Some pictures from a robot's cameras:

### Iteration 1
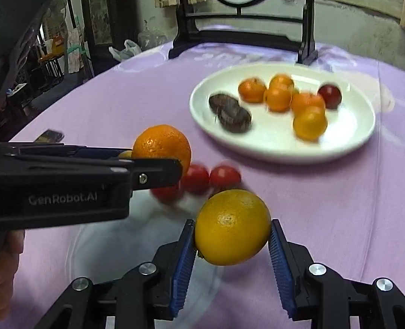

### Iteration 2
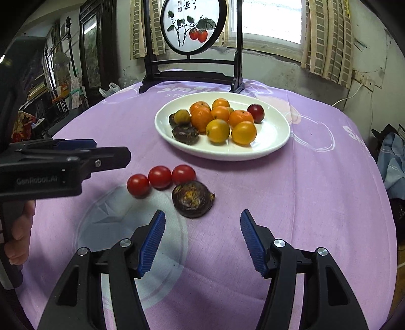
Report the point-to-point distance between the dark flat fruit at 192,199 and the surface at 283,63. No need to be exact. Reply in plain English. ~106 centimetres
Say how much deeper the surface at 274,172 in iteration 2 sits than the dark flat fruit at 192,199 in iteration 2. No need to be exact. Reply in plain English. The surface at 274,172 in iteration 2 is 5 centimetres farther back.
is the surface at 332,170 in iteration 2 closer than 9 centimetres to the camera no
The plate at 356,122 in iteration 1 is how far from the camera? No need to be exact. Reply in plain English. Roughly 26 centimetres from the viewpoint.
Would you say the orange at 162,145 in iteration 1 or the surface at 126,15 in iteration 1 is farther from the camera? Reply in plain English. The farther one is the surface at 126,15 in iteration 1.
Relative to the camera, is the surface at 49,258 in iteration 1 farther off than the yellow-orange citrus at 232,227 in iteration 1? yes
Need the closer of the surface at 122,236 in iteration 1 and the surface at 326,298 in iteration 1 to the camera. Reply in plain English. the surface at 326,298 in iteration 1
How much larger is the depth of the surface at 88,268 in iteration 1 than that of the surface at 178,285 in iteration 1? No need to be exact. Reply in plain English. I'd say 11 centimetres.
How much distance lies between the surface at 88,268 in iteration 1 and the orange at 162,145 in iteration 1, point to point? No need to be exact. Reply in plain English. Approximately 14 centimetres.
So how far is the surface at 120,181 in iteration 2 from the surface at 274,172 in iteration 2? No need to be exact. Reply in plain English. Estimated: 23 centimetres.
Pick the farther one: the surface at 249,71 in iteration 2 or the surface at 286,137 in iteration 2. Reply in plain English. Probably the surface at 249,71 in iteration 2.
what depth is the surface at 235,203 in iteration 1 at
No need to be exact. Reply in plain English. The camera is 11 centimetres from the surface at 235,203 in iteration 1.
